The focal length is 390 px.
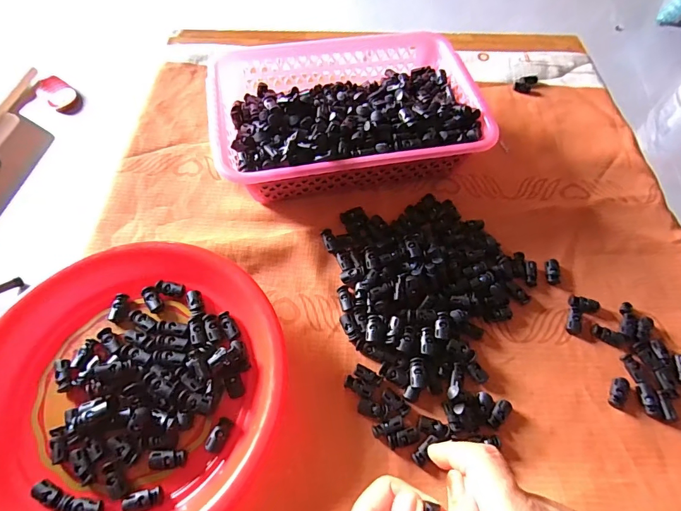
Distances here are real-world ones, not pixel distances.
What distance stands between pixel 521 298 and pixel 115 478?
0.398 m

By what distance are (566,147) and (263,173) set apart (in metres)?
0.404

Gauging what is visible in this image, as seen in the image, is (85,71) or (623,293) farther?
(85,71)

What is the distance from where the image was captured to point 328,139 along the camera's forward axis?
16.18 inches

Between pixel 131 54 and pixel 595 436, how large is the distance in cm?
162.3

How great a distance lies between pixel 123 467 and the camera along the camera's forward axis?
0.306 m

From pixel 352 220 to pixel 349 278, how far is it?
0.074m

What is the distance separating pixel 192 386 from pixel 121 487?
0.085 meters

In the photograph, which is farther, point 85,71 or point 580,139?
point 85,71

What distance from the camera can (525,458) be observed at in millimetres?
337

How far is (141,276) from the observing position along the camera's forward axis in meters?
0.382

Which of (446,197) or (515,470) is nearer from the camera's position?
(515,470)

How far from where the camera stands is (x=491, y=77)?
0.591m

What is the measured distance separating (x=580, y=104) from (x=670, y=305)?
0.305 meters

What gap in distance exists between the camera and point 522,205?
479 millimetres

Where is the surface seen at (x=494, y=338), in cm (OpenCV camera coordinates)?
(15.3, 8.2, 38.9)

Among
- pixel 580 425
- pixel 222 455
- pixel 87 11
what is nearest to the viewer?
pixel 222 455

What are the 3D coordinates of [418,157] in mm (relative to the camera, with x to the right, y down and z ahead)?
(83, -104, 416)

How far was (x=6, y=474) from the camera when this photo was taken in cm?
30.3

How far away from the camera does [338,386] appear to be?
1.196ft

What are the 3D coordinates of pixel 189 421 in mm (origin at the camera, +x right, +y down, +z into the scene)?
(-124, 136, 322)

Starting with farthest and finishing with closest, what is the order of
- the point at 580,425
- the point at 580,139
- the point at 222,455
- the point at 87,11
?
1. the point at 87,11
2. the point at 580,139
3. the point at 580,425
4. the point at 222,455

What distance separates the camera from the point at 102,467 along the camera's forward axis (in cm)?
30.5
